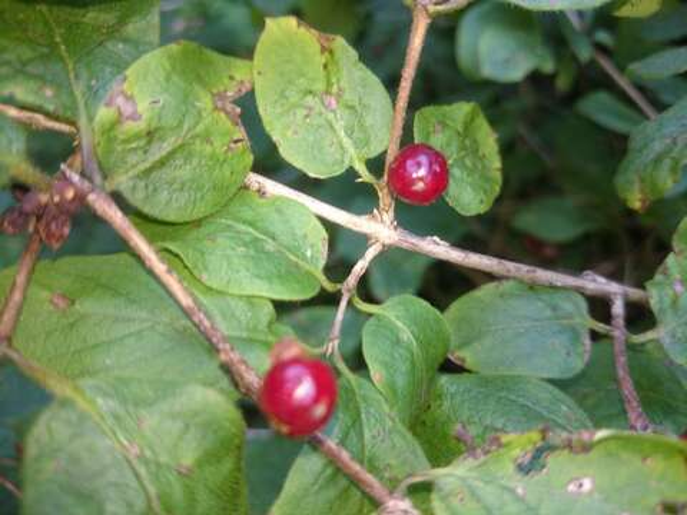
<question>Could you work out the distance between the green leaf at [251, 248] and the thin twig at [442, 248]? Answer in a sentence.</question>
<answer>It comes to 1.1 inches.</answer>
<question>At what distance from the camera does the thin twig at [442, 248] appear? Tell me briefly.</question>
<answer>7.2 inches from the camera.</answer>
